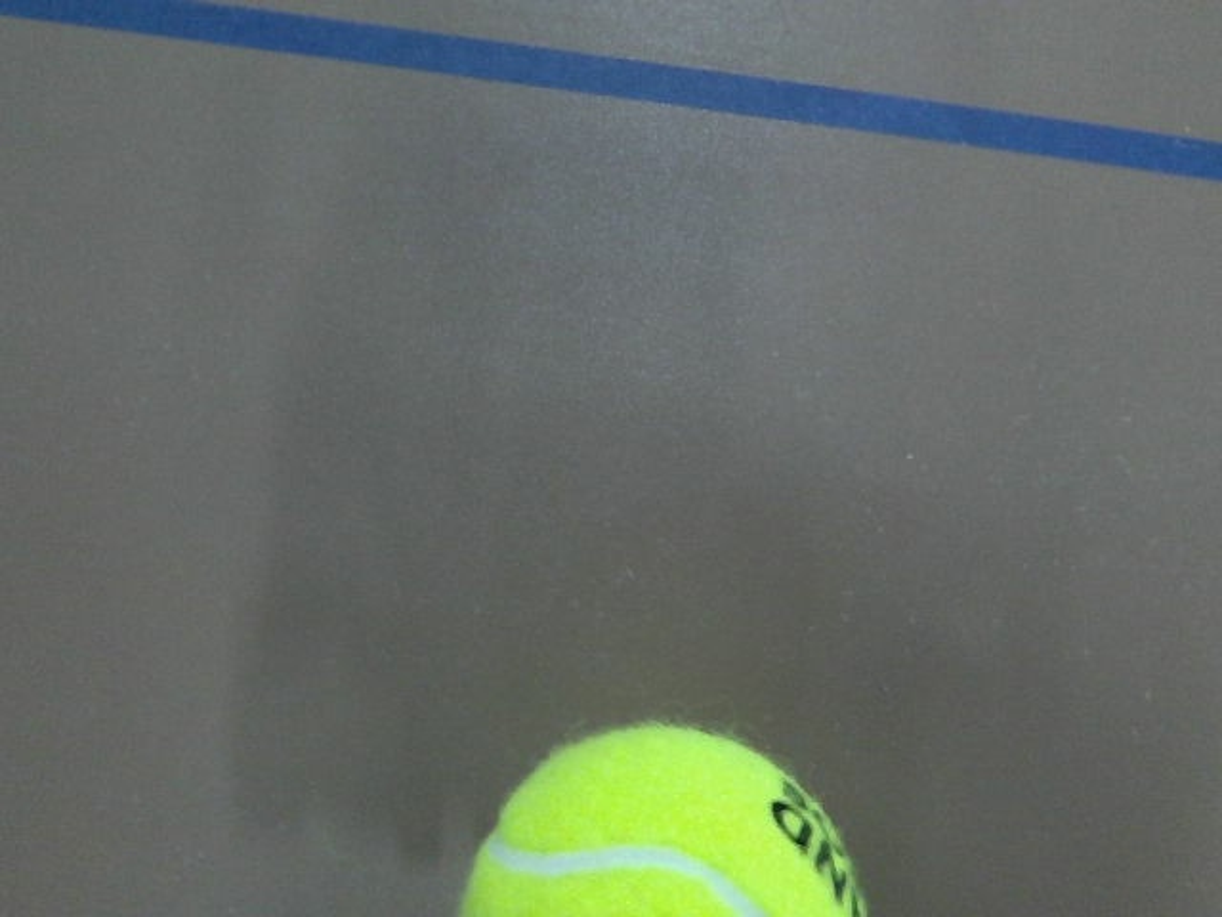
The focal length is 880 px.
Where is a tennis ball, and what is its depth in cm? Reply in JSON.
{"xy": [652, 820], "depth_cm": 13.6}
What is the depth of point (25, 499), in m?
0.193
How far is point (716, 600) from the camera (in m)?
0.196
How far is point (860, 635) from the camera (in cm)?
19.6
